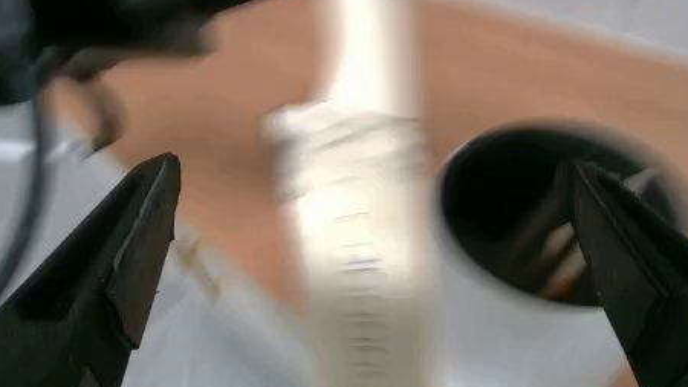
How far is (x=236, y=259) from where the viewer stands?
1.909 feet

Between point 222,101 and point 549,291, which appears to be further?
point 222,101

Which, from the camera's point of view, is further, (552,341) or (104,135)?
(104,135)

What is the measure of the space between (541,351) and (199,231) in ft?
1.45

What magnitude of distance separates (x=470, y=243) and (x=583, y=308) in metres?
0.07

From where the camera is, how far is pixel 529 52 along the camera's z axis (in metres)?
0.78

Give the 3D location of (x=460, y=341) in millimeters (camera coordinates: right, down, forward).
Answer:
(77, 98, 333)

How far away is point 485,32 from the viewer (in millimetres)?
835

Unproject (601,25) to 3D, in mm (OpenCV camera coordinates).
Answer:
(376, -246, 727)

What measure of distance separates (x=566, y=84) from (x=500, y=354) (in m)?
0.52

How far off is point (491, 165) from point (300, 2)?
77.6cm

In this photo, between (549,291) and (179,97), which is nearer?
(549,291)

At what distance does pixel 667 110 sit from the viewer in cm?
65.2

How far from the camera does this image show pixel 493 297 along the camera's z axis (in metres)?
0.29

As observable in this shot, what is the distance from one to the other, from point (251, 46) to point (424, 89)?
352 millimetres

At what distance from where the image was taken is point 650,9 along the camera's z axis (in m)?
0.67

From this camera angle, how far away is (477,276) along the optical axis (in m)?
0.29

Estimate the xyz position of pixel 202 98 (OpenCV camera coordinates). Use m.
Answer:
(-0.234, -0.157, 0.820)

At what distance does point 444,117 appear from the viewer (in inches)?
27.63

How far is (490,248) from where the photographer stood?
31.4cm

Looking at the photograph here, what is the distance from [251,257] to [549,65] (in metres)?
0.52
